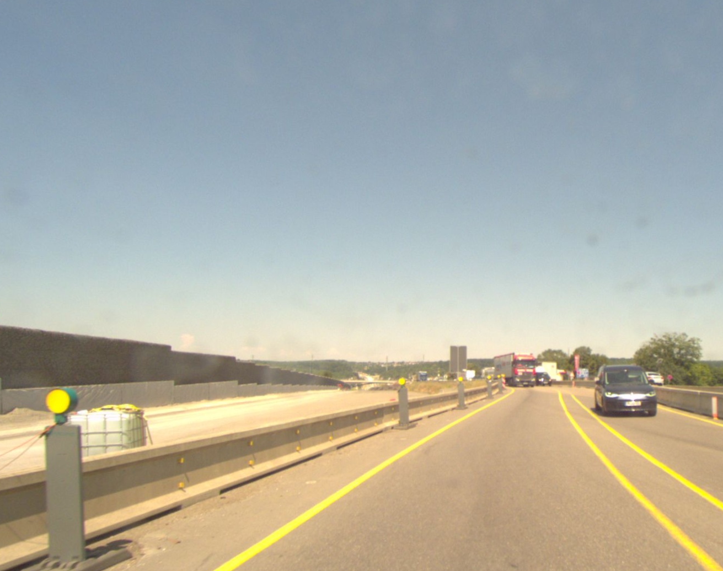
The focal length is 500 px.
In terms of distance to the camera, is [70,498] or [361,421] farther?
[361,421]

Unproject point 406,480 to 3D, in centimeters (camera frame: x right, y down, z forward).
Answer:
(72, 307, 771)

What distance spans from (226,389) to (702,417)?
54623mm

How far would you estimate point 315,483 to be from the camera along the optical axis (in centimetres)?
794

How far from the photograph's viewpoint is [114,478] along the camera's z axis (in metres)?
5.56

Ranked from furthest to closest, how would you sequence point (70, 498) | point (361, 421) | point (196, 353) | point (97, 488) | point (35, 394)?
point (196, 353)
point (35, 394)
point (361, 421)
point (97, 488)
point (70, 498)

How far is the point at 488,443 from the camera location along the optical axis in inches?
444

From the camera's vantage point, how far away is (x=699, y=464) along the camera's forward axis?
23.9 feet

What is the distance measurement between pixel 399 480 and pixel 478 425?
28.2 feet

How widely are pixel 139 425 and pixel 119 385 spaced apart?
30.3 m

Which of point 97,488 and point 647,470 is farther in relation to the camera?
point 647,470

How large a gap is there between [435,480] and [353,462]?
8.59 feet

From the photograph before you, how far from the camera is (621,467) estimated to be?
735cm

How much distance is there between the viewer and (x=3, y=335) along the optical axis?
93.1ft

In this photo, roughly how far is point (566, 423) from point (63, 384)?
2885 cm

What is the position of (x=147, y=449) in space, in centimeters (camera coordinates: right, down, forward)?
(-405, 328, 1078)

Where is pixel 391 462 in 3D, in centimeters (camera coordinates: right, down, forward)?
(60, 338, 944)

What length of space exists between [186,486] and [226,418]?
68.2 feet

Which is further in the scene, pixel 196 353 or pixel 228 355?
pixel 228 355

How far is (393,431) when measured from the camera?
14679 millimetres

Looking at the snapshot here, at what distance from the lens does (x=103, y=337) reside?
3707cm

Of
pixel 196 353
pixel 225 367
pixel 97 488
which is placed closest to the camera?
pixel 97 488

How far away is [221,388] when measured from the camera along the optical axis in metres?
59.5
